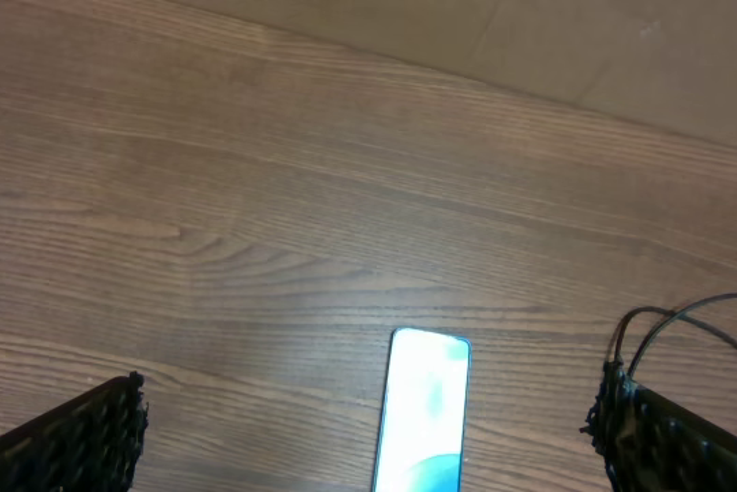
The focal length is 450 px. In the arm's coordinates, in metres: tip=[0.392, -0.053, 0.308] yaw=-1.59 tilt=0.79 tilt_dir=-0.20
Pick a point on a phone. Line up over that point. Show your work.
Phone: at (419, 450)
Going straight down, the gripper lands at: (290, 396)
Gap right in the picture ≈ 0.115 m
Gap up in the picture ≈ -0.044 m
Picture right, in the arm's axes = (cos(yaw), sin(yaw)) = (cos(-1.59), sin(-1.59)) = (-0.019, -1.000)
Picture up, in the arm's axes = (-sin(yaw), cos(yaw)) = (1.000, -0.019)
Move = gap right × picture right + gap up × picture up = 0.115 × (-0.019, -1.000) + (-0.044) × (1.000, -0.019) = (-0.046, -0.114) m
Target = tip + move = (0.392, -0.053) + (-0.046, -0.114) = (0.346, -0.167) m
Length of the move = √((-0.046)² + (-0.114)²) = 0.123 m
Lined up already (within 0.02 m)? 0.123 ≥ 0.02, so no
